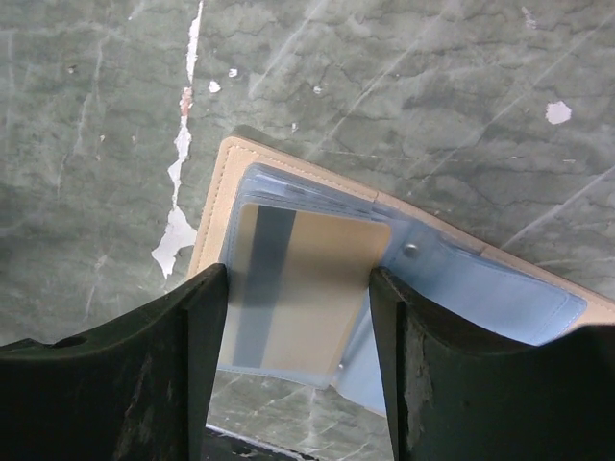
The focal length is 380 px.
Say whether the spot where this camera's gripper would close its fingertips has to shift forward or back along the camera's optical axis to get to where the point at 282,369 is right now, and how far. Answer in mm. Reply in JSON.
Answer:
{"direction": "forward", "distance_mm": 22}

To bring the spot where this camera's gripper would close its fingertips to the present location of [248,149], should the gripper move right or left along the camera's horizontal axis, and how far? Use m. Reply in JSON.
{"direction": "left", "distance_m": 0.021}

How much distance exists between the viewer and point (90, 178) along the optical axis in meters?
0.156

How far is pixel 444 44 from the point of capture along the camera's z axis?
0.368ft

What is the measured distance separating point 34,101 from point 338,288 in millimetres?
137

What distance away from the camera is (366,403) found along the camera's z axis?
17.8 centimetres

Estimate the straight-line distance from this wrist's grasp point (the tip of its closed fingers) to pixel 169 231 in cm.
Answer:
6.3

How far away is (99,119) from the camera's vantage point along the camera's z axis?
0.466 feet

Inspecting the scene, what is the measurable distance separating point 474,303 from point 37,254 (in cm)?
20.0

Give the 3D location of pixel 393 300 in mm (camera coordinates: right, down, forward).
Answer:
(22, 20, 104)

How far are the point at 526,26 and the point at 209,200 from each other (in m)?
0.121

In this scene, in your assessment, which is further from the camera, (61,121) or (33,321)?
(33,321)

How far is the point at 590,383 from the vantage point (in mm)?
35

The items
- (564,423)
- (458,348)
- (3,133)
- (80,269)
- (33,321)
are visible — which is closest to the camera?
(564,423)

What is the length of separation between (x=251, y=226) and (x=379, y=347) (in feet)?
0.198

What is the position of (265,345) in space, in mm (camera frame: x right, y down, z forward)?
(-21, 51, 163)

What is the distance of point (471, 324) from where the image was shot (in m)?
0.087

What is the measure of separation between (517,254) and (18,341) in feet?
0.833

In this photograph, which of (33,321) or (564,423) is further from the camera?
(33,321)

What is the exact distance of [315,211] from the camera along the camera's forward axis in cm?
13.1

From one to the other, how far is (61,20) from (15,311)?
6.41 inches

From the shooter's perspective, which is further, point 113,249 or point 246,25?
point 113,249

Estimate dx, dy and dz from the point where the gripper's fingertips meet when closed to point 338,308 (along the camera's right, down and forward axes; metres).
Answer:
(0.013, 0.016, 0.003)

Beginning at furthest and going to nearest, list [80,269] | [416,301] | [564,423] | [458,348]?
[80,269] > [416,301] > [458,348] > [564,423]

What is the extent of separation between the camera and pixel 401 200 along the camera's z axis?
0.454 feet

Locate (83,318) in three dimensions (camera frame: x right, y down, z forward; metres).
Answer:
(-0.124, 0.049, 0.201)

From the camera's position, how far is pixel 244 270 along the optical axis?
143mm
